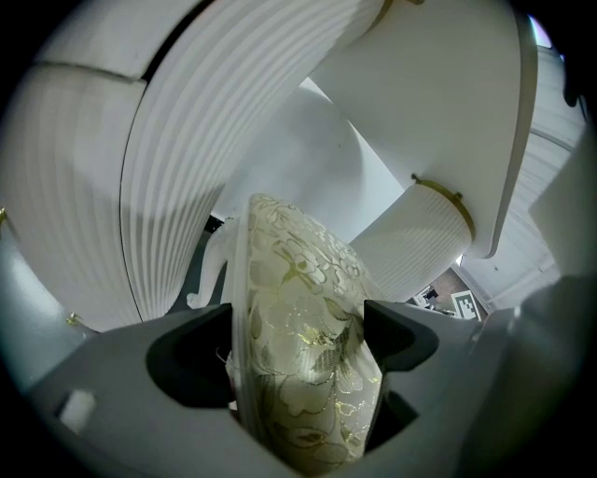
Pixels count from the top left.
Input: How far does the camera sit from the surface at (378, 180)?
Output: It's about 21.9 inches away.
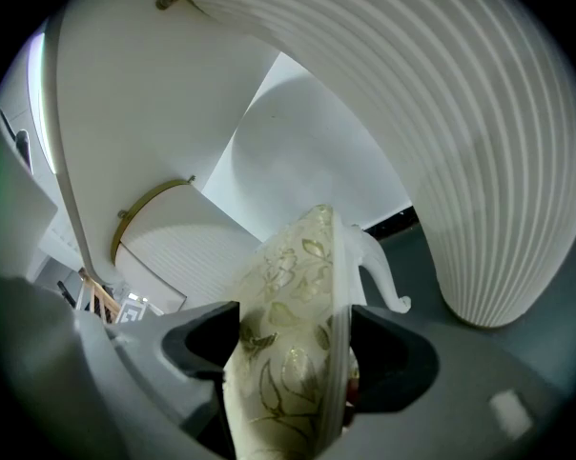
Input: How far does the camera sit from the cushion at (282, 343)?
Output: It's about 2.7 inches away.
